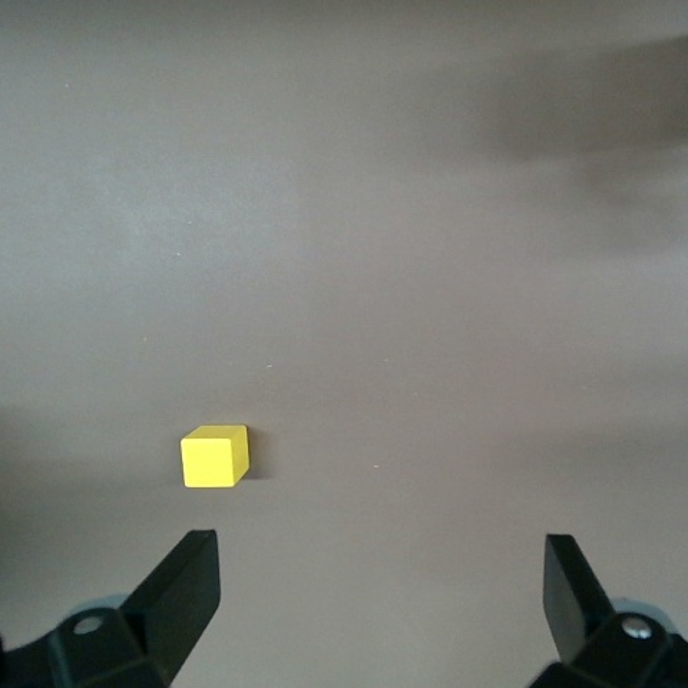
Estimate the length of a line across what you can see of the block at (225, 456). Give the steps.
Real span ≈ 6.8 cm
Endpoints: (181, 456), (250, 456)
Span in the image = 250 - 181 = 69 px
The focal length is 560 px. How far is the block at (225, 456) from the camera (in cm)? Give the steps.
Depth = focal length * real span / span in the image = 560 * 6.8 / 69 = 55.2 cm
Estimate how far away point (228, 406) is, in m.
0.578
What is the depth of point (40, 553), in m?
0.604
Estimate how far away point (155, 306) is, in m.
0.563
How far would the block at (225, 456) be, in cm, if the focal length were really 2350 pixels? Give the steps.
Depth = focal length * real span / span in the image = 2350 * 6.8 / 69 = 231.6 cm
